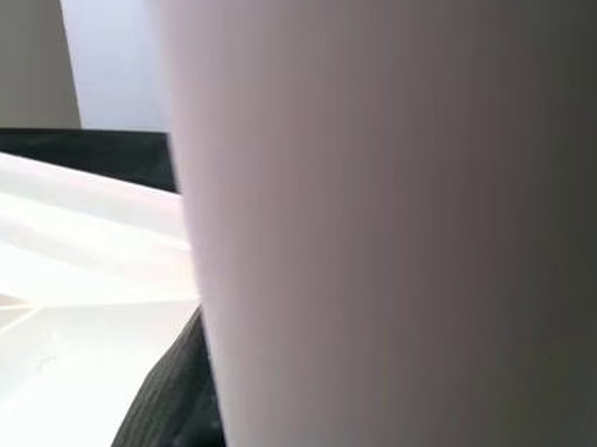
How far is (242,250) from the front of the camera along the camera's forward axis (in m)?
0.067

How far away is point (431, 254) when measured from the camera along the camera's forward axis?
0.174 ft

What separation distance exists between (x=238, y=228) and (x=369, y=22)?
0.028 metres

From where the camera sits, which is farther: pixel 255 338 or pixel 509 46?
pixel 255 338

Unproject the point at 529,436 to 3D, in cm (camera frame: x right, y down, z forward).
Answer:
(2.4, 2.2, 5.9)

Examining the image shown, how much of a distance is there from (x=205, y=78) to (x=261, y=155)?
0.012m

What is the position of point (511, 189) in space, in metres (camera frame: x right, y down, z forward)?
(0.019, -0.003, 0.049)

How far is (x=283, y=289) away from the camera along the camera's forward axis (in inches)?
2.48

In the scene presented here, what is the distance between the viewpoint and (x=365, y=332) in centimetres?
5.9

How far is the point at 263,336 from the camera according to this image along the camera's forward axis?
67 mm

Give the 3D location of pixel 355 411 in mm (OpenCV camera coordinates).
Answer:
(6, 20, 63)

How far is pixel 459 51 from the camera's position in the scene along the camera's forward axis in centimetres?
4.6

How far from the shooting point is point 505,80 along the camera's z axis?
0.046m

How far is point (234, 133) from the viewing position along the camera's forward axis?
0.206 feet

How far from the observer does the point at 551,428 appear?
2.29 inches

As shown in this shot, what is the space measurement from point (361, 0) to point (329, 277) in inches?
1.06

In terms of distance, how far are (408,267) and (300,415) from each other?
24mm

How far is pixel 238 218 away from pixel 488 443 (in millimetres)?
36

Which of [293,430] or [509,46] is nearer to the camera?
[509,46]
